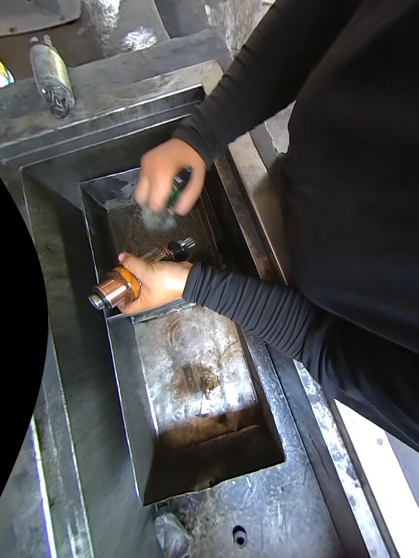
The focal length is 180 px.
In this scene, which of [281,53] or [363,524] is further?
[363,524]

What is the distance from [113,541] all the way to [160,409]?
190 mm

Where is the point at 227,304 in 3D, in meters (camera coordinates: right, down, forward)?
(0.023, 0.033, 0.239)

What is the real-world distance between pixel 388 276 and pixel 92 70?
0.607 m

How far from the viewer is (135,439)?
0.351 metres

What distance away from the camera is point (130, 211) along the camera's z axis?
0.534m

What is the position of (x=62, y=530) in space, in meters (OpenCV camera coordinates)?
(-0.214, 0.368, 0.266)

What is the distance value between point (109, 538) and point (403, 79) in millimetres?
643

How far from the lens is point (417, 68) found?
4.05 inches

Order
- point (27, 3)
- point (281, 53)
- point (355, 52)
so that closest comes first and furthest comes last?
point (355, 52) → point (281, 53) → point (27, 3)

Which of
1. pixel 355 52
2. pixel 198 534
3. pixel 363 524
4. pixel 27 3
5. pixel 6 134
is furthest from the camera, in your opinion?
pixel 27 3

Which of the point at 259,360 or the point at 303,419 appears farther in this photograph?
the point at 259,360

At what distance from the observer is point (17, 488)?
25.7 cm

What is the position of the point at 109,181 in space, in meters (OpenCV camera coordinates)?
(-0.243, -0.236, 0.442)

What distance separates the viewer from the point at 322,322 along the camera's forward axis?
207mm

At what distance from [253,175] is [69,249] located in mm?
446

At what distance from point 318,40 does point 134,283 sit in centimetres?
33.1

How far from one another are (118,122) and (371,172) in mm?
473

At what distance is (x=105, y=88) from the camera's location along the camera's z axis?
36.7 centimetres

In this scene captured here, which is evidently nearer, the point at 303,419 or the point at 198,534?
the point at 303,419

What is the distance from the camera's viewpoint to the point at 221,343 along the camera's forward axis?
0.474 meters

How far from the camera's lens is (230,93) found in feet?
0.706

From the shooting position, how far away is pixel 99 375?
391mm
